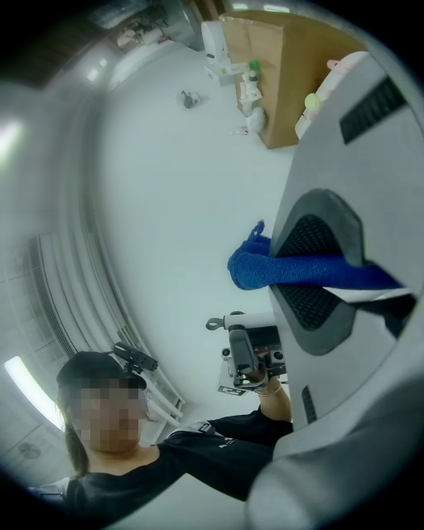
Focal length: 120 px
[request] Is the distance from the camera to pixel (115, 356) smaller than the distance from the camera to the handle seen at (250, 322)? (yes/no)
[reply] no
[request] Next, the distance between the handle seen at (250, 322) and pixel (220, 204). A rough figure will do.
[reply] 35 inches
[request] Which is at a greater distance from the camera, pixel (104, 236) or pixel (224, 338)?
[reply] pixel (104, 236)
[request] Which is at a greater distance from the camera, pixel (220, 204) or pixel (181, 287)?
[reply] pixel (181, 287)
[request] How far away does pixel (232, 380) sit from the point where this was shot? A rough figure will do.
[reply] 7 inches
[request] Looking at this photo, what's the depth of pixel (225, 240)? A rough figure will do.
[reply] 37 inches
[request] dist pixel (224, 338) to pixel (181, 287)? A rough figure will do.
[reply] 25 inches
